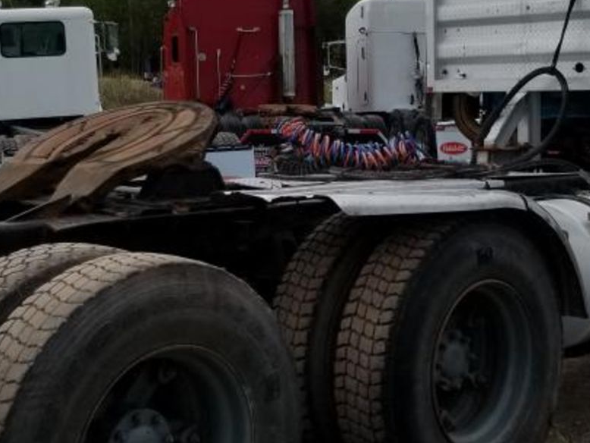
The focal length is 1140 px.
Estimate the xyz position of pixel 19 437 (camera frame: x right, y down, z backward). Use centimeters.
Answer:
(-65, 51, -277)

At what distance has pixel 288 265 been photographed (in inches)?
166

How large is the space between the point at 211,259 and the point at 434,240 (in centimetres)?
98

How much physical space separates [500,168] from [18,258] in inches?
121

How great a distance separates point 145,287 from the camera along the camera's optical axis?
3050mm

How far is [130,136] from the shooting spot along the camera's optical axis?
4622 millimetres

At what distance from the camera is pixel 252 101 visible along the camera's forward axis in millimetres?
13891

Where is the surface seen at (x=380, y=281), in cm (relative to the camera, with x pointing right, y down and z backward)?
(29, 20, -395)

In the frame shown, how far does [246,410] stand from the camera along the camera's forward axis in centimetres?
334

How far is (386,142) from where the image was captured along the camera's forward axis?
29.1 feet

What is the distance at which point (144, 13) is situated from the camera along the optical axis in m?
45.2

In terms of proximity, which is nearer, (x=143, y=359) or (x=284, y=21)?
(x=143, y=359)

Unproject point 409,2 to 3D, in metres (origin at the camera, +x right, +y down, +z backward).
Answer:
(1.48, -2.84, -14.67)

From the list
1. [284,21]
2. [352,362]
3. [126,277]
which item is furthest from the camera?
[284,21]

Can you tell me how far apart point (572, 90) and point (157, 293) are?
163 inches

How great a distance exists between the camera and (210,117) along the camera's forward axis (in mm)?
4613

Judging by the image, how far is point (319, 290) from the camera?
159 inches

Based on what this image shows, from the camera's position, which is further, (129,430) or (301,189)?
(301,189)

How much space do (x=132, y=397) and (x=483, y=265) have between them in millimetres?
1469

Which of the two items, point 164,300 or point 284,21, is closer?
point 164,300

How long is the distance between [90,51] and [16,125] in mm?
1185

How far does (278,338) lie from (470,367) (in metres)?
1.15

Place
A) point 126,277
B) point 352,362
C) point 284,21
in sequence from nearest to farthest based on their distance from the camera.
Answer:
point 126,277 → point 352,362 → point 284,21
